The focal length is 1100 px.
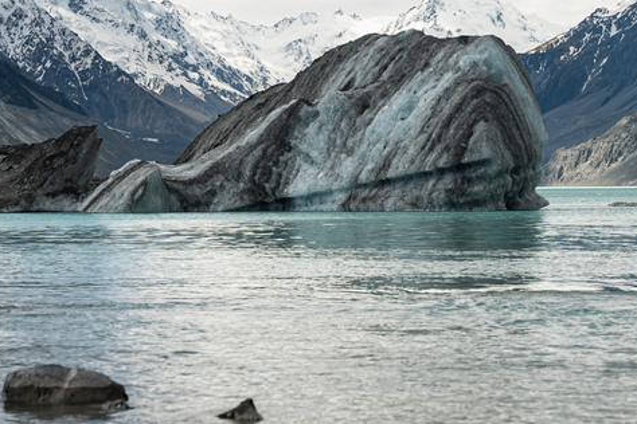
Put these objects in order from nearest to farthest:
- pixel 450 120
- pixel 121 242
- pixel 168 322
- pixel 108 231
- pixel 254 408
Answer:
pixel 254 408 → pixel 168 322 → pixel 121 242 → pixel 108 231 → pixel 450 120

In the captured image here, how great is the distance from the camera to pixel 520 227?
2189 inches

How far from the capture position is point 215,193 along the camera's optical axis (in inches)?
3185

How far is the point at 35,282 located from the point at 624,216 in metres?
52.0

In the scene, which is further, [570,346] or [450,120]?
[450,120]

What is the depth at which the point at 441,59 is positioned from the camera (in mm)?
78751

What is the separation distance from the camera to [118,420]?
12.3m

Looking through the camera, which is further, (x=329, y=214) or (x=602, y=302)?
(x=329, y=214)

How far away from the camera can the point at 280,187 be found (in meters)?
80.1

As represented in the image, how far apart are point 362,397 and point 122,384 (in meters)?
3.32

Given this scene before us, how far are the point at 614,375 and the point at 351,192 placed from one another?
64.0m

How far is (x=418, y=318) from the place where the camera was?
66.2ft

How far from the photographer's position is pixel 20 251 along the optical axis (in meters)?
42.1

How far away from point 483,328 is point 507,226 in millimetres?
38860

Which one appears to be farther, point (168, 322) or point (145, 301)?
point (145, 301)

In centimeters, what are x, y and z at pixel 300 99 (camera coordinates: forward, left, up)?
(7968, 128, 810)

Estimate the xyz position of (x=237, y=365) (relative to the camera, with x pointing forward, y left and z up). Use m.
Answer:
(15.74, 1.10, -2.13)

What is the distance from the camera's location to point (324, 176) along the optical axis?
78071 millimetres

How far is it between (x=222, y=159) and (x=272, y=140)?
14.2 feet

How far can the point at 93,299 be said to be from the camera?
2497 cm

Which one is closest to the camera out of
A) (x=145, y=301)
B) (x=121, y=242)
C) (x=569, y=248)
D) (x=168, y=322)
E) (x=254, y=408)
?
(x=254, y=408)

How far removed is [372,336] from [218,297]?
7544 mm

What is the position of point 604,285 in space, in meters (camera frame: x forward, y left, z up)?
(25.66, -6.77, -1.77)
